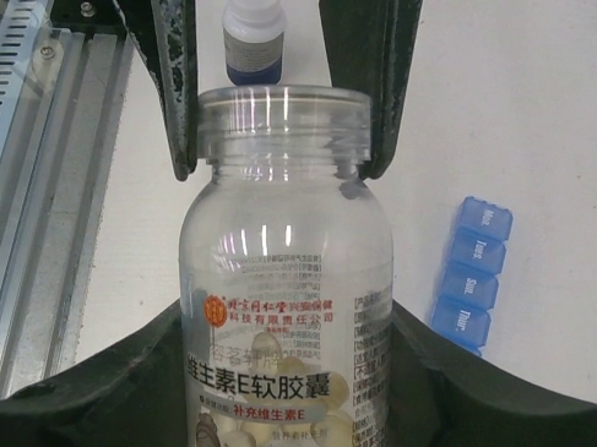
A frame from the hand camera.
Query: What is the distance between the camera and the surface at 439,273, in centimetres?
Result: 36.7 centimetres.
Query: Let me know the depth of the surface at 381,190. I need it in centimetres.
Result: 39.4 centimetres.
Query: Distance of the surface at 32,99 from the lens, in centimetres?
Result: 41.1 centimetres.
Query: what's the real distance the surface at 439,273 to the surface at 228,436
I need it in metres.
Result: 0.297 metres.
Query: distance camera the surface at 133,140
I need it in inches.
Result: 15.6 inches.
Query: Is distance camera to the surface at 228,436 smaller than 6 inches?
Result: Yes.
